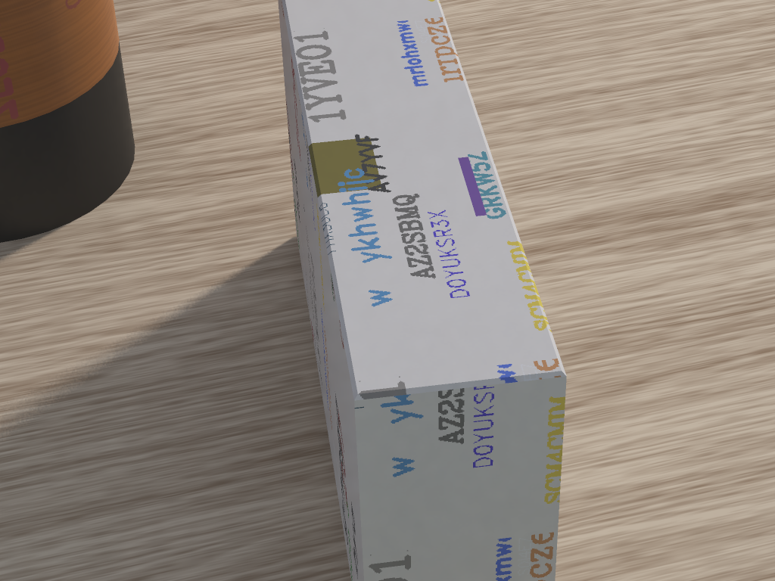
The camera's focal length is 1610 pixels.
1. Point [562, 425] is less than 0.2 m from camera, true?
No
2. In this image, which is closer: point [358, 336] or point [294, 144]? Reply in plain English.
Looking at point [358, 336] and point [294, 144], the camera sits closer to point [358, 336].
3. Which is the more distant of point [32, 35] and point [485, 489]? Reply in plain English.
Looking at point [32, 35] and point [485, 489], the one further back is point [32, 35].
4. How far is point [562, 425] located from point [294, 144]? Reply in plain English.
As the crow flies, point [562, 425] to point [294, 144] is 0.151 m.
5. Please identify which of point [15, 504] and point [379, 400] is nearest the camera. Reply in plain English.
Of point [15, 504] and point [379, 400], the shallower in depth is point [379, 400].
6. What distance is there between point [358, 336] and point [485, 489]? Reply in plain English.
The distance from point [358, 336] to point [485, 489] is 0.039 m.
